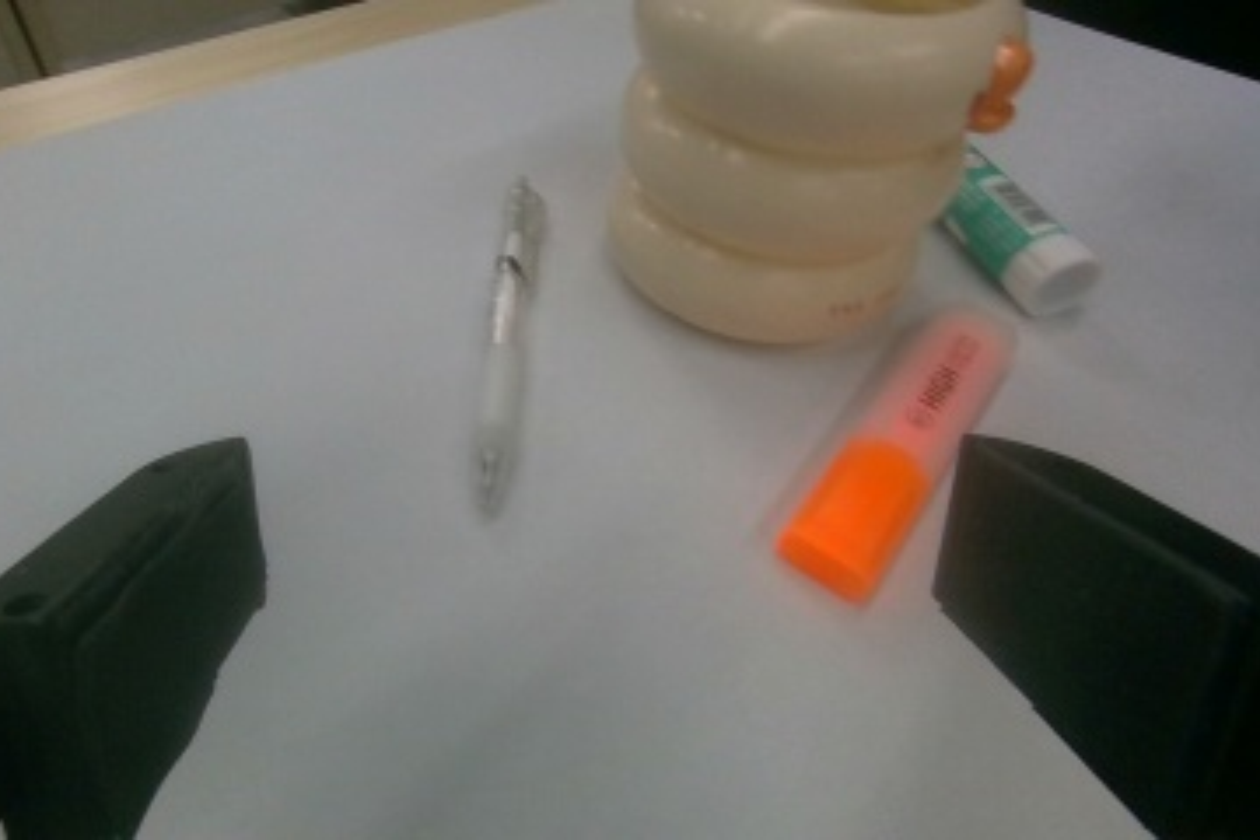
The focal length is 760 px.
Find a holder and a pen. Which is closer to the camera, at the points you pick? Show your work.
Holder: pixel (789, 159), depth: about 19.3 cm
Pen: pixel (509, 330), depth: about 23.6 cm
Compare the depths: 19.3 < 23.6
Answer: holder
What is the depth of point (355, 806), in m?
0.148
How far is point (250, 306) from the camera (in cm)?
24.3
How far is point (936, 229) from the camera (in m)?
0.288
